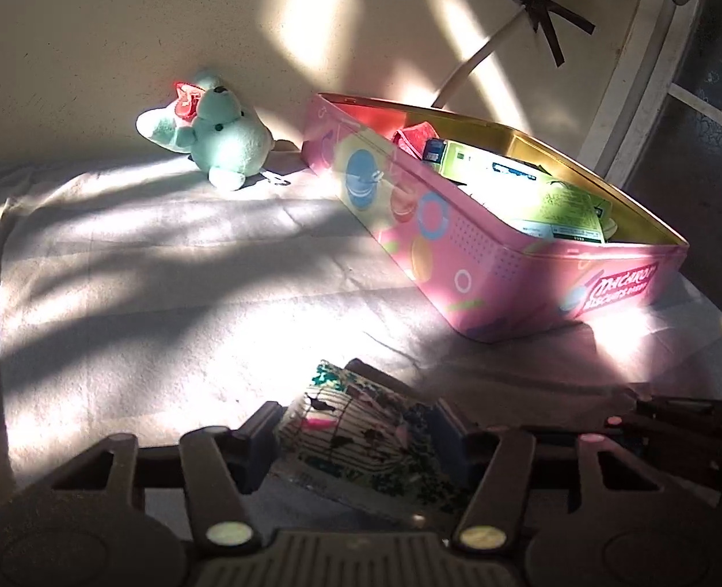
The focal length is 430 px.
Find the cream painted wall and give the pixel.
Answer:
[78,44]

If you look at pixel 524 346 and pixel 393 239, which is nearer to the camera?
pixel 524 346

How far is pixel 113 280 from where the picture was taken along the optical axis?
8.09 inches

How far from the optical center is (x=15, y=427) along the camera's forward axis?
0.406 feet

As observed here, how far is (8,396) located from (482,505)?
0.597 feet

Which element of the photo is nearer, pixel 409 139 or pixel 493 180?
pixel 493 180

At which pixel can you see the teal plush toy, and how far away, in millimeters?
(219, 128), 308 millimeters

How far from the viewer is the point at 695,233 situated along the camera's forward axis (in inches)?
21.77

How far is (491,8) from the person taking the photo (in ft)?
1.37

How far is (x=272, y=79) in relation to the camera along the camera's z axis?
14.90 inches

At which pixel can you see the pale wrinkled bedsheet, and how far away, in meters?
(135, 286), 0.206 meters

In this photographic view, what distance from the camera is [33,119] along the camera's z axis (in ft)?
0.91

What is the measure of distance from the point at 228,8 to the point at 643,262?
40.6 centimetres

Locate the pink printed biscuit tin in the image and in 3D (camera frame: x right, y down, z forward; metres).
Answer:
(510,262), at (0.076, -0.016, 0.209)

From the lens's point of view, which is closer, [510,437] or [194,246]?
[510,437]

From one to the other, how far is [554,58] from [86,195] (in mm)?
599

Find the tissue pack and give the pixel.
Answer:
(366, 435)

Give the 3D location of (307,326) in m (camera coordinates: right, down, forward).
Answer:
(-0.027, 0.017, 0.216)

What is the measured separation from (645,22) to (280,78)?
61.1cm

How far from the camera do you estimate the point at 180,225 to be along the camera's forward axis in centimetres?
26.2

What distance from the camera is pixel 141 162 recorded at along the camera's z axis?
331 mm

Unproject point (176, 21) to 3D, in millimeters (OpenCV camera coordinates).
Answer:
(-159, -239, 295)
